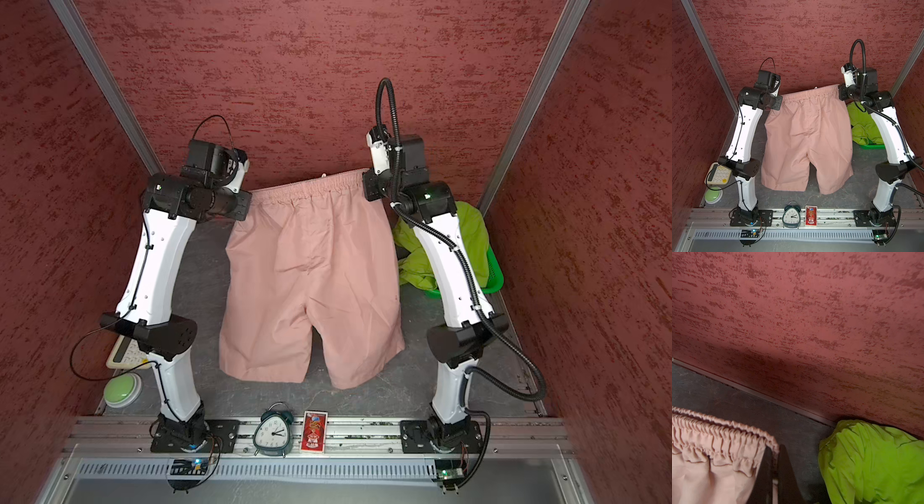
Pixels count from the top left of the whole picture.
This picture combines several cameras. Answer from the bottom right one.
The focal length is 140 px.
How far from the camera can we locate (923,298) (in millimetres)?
265

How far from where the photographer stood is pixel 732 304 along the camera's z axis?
342 millimetres

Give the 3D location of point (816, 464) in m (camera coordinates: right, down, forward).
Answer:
(0.056, 0.268, 0.493)

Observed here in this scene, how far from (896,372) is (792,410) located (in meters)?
0.358

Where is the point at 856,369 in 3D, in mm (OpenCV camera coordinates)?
(146, -22, 396)

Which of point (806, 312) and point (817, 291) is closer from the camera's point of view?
point (817, 291)

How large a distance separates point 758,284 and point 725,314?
0.145 metres

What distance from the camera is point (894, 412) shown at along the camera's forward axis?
0.476m

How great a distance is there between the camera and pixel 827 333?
0.341m

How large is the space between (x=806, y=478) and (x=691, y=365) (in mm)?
689

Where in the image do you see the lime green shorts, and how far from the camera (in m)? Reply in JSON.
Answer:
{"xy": [889, 463], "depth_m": 0.474}

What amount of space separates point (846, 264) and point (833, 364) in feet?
0.685

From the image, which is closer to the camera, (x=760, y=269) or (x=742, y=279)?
(x=760, y=269)

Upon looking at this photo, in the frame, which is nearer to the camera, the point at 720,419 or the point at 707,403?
the point at 720,419

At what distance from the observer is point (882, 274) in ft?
0.818

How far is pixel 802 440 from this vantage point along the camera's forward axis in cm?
52.9

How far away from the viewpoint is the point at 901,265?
239 mm

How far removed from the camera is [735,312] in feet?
1.167
